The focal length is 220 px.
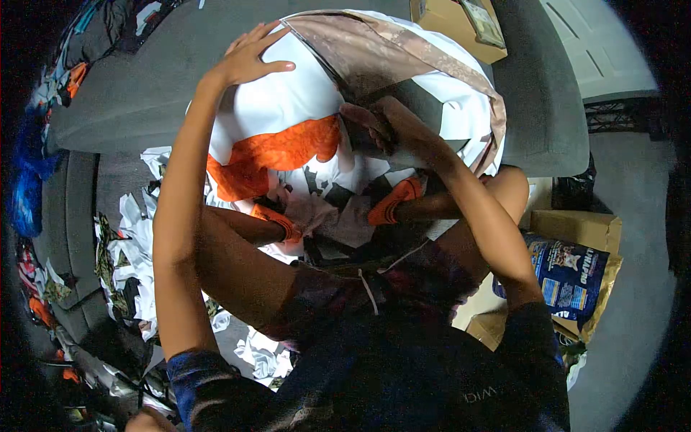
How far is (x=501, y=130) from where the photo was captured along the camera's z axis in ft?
1.045

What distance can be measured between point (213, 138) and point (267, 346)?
2.539ft

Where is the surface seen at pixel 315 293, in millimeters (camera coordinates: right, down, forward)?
(-54, 132, 383)

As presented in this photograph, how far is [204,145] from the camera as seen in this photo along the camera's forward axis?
22.7 cm

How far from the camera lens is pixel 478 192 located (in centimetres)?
25.0

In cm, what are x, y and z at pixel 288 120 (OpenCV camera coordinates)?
(-9.4, -16.4, 33.0)

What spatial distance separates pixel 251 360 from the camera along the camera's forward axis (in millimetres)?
728

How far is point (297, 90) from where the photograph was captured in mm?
296

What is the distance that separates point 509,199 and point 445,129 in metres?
0.217

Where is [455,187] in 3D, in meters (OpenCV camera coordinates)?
(0.147, -0.044, 0.268)

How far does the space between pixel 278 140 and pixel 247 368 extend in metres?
0.983

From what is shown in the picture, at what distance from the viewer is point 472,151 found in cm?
36.5

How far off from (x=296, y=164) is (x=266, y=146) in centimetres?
13.9

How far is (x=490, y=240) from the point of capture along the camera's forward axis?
0.818 feet

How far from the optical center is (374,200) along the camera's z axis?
0.734 m

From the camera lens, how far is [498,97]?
0.289 metres
